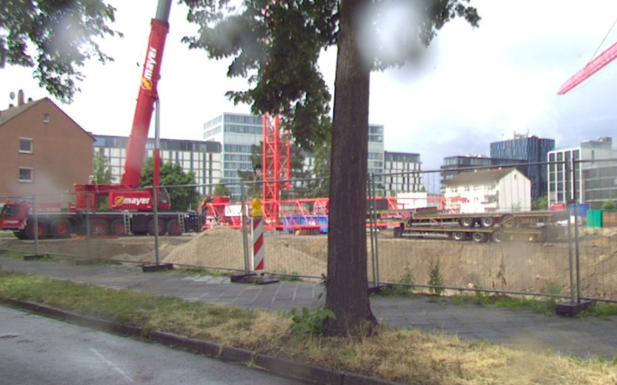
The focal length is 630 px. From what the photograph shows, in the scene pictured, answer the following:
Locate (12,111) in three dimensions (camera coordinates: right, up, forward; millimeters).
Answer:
(-31315, 8422, 69948)

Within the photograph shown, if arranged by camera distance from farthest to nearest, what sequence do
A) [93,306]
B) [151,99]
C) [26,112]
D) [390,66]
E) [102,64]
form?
[26,112] > [151,99] > [102,64] > [93,306] > [390,66]

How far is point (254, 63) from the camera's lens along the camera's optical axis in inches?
342

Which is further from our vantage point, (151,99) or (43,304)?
(151,99)

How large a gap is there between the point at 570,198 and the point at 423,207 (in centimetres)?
227

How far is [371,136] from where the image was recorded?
6600 millimetres

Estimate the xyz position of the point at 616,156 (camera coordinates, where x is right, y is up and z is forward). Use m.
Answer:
(3.85, 0.43, 7.65)

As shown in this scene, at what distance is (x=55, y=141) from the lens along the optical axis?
65106mm

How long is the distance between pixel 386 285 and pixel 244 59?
2980cm

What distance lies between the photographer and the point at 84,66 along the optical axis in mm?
17217

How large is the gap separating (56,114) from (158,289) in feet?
191

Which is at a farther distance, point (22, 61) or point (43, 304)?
point (22, 61)

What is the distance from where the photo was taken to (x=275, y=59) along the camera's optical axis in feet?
27.7

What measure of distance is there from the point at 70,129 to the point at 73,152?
2.30 metres

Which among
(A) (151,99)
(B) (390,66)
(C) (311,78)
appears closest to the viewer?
(B) (390,66)

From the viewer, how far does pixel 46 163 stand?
6447 cm

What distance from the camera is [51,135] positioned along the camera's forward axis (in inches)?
2551

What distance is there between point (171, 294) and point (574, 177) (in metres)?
6.83

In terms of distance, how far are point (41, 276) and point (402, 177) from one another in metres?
9.29

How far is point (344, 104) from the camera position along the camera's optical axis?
6.56 meters

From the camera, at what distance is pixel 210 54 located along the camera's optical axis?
27.4ft

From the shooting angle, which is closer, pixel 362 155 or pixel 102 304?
pixel 362 155

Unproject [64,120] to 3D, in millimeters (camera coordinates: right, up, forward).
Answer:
(-24386, 7095, 65778)
